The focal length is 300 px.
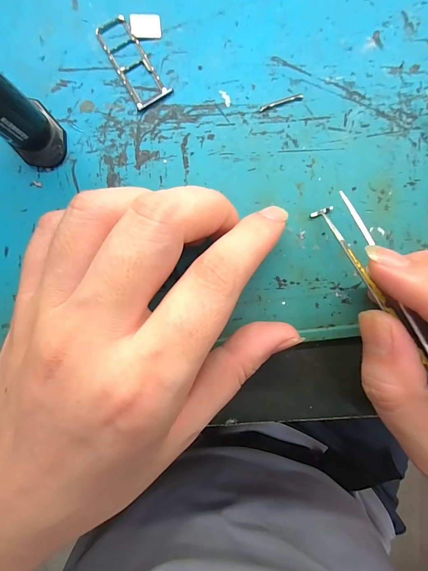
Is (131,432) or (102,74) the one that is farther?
(102,74)

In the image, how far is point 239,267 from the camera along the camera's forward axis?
99 mm

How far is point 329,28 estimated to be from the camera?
0.133 m

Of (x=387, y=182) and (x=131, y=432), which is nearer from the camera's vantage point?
(x=131, y=432)

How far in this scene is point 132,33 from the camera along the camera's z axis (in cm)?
12.9

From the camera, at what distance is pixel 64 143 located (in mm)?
132

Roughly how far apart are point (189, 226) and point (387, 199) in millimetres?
100

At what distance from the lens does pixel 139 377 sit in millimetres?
83

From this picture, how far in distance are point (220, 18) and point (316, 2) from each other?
0.043 metres

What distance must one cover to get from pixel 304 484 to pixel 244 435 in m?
0.076

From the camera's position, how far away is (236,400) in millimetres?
145

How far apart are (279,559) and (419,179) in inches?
10.09

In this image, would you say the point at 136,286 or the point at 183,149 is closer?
the point at 136,286

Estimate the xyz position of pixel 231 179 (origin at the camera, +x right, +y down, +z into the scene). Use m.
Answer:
(0.008, -0.048, 0.137)

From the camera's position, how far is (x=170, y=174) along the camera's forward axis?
0.447ft

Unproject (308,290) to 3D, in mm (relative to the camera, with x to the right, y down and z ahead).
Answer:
(44, 2, 141)

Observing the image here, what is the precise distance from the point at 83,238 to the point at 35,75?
93mm

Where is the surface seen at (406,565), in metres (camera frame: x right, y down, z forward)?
(0.674, 0.979, 1.048)

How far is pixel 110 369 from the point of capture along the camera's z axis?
83 millimetres

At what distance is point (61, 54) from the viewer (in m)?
0.130

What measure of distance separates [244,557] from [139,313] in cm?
22.4
